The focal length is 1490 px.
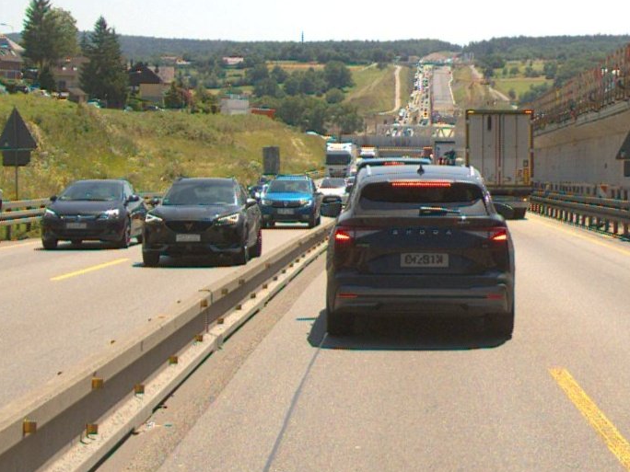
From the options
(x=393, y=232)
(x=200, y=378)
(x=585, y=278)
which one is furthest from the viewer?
(x=585, y=278)

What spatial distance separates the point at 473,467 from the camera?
7.93m

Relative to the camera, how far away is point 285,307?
17306 millimetres

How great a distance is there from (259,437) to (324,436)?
380mm

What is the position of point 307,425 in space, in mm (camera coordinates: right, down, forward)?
(-44, 1123, 9308)

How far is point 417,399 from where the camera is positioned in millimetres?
10266

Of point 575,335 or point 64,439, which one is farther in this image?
point 575,335

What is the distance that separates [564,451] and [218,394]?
3.03 metres

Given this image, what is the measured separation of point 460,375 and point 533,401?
1412mm

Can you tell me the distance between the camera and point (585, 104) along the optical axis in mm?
70857

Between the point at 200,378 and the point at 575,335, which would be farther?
the point at 575,335

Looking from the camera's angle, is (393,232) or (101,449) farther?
(393,232)

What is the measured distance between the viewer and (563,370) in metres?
11.8

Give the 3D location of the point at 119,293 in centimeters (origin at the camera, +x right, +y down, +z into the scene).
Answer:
(-251, 71, 1951)

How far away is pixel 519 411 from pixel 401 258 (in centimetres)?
393

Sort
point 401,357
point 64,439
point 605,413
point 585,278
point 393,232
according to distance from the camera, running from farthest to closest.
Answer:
1. point 585,278
2. point 393,232
3. point 401,357
4. point 605,413
5. point 64,439

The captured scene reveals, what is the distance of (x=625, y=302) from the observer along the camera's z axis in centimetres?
1791

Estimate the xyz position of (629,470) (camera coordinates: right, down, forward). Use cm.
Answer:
(167, 119, 784)

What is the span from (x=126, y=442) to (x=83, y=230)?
2485 cm

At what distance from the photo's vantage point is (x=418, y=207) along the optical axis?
13432 mm

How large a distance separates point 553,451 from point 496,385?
238 cm

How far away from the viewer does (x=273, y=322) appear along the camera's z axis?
621 inches

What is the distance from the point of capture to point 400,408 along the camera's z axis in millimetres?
9876
